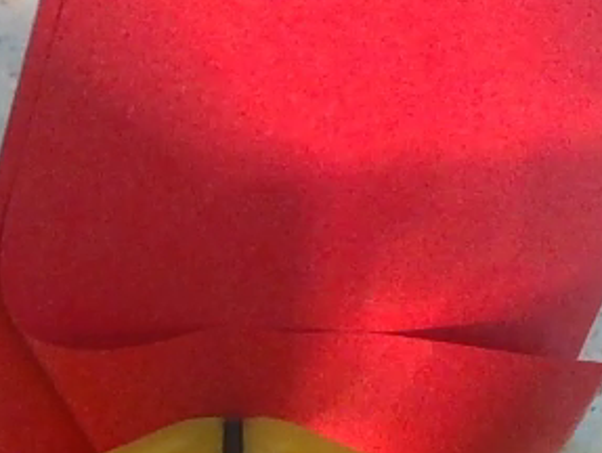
For pixel 17,336 and pixel 527,275, whose distance to the camera is larger?
Answer:
pixel 527,275
What is the depth value of the red paper @ 391,36? Measure in centimeters.
Answer:
8.8
what depth is pixel 219,122 at
Measure in centimeters.
Answer:
7.9
